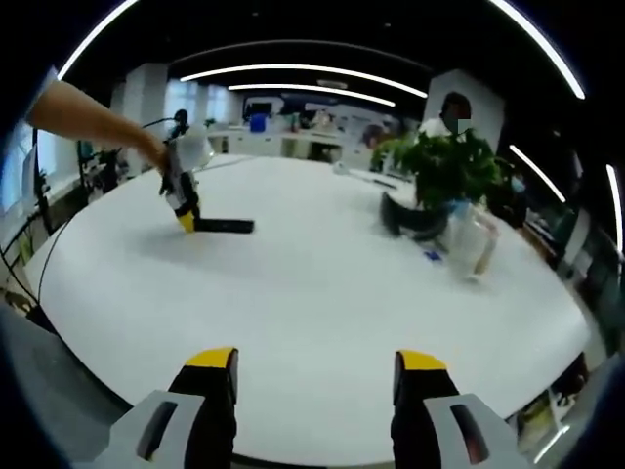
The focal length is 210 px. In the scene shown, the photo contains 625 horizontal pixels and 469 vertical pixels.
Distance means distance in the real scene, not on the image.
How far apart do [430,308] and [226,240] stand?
0.38 m

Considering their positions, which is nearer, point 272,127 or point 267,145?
point 267,145

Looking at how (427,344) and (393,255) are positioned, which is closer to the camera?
(427,344)

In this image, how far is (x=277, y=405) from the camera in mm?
155

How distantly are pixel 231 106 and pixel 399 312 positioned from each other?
512.0 centimetres

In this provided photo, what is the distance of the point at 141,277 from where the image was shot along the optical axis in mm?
248

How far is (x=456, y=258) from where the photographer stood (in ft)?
1.29

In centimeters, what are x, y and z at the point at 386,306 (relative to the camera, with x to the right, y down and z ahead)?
(10.6, 8.3, 28.4)

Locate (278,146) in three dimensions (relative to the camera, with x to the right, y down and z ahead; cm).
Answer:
(-46.2, -136.3, 245.2)

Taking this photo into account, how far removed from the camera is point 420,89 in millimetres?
2940

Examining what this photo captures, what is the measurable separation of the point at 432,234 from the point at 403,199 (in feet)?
1.10

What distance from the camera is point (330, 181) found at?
0.76 metres

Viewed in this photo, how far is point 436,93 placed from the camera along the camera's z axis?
7.686 feet

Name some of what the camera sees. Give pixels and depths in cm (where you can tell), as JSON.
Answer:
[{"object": "leafy plant", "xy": [444, 166], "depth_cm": 40.0}, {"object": "remote", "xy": [225, 226], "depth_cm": 38.6}, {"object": "clear cup", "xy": [471, 239]}]

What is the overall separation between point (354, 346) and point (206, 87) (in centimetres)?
528.0

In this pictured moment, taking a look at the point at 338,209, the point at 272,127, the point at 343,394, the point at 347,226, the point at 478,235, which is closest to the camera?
the point at 343,394

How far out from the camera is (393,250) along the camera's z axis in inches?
16.15

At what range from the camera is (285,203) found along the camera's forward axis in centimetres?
53.1
